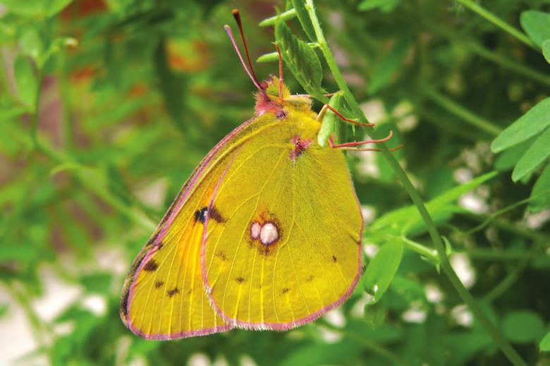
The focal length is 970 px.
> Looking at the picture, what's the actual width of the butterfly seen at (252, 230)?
2.3 cm, roughly.
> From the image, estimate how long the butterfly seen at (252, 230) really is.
Roughly 3.3 cm.
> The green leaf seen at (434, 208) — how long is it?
My estimate is 1.5 cm.
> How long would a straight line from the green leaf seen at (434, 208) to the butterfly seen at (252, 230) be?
I get 2.2 cm.
